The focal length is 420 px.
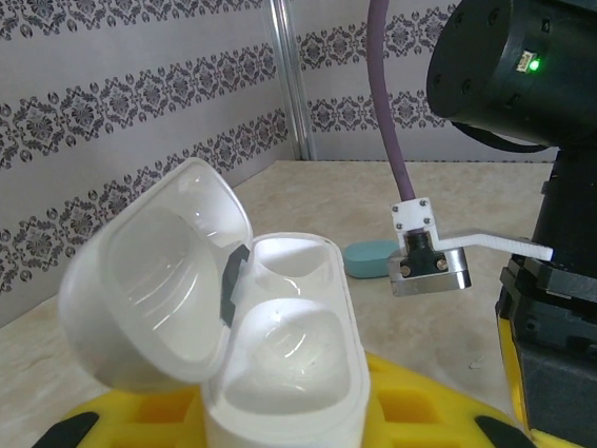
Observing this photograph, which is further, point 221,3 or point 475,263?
point 221,3

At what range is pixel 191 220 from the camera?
7.9cm

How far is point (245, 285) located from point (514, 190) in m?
0.570

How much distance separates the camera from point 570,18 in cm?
16.1

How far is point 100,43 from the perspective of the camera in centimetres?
54.5

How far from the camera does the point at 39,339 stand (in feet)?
1.428

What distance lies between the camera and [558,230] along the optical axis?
0.200m

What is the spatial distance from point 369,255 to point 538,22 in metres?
0.295

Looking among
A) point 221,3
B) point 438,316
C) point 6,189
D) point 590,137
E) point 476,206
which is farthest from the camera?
point 221,3

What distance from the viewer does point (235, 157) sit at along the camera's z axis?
783 mm

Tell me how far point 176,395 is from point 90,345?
1.11 inches

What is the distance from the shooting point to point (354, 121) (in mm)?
860

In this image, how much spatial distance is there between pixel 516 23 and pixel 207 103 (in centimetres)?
62.5

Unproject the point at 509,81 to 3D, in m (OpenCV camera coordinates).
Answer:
(0.081, -0.054, 0.160)

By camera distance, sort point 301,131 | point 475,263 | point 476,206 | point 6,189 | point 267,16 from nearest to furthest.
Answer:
point 475,263 < point 6,189 < point 476,206 < point 267,16 < point 301,131

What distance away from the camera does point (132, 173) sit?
604 mm

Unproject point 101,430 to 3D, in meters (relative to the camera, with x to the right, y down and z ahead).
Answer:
(-0.029, 0.030, 0.060)

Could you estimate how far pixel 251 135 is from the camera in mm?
816

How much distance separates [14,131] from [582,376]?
56.7 centimetres

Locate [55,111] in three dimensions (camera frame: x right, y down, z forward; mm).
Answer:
(-308, -143, 506)

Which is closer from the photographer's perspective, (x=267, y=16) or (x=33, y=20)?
(x=33, y=20)

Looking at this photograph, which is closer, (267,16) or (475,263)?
(475,263)

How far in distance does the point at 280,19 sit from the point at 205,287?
861 mm
